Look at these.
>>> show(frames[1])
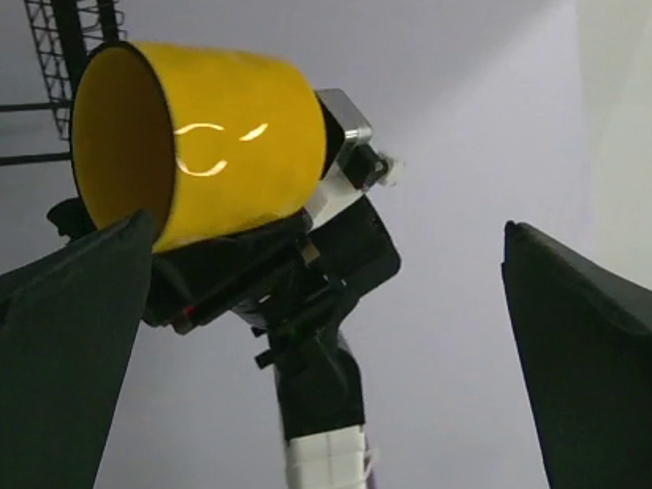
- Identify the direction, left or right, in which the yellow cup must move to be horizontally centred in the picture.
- Right.
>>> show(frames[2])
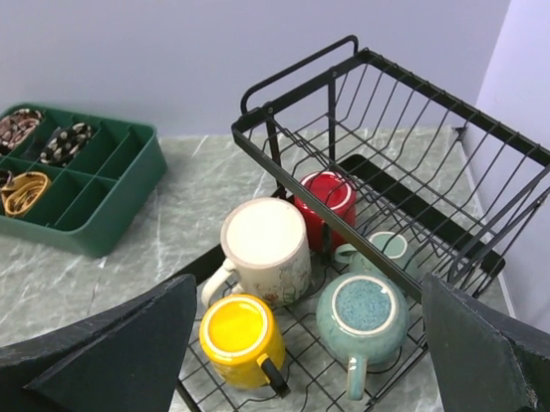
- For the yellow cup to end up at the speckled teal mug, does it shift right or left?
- Right.
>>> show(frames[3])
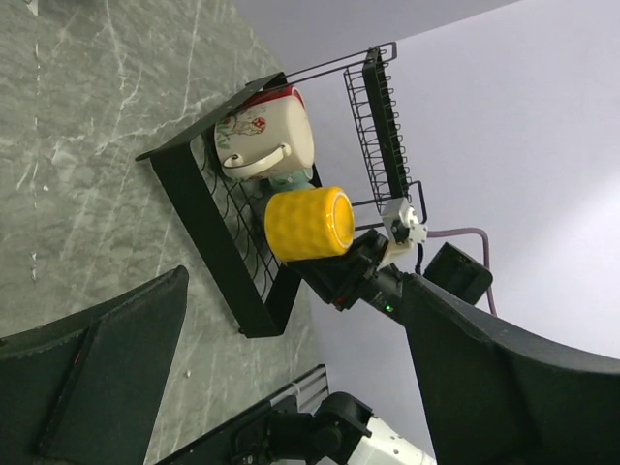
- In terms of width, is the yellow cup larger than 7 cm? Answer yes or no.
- Yes.
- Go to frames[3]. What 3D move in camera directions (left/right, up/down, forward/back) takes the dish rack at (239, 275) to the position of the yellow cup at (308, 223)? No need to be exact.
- Right 8 cm, up 6 cm, back 3 cm.
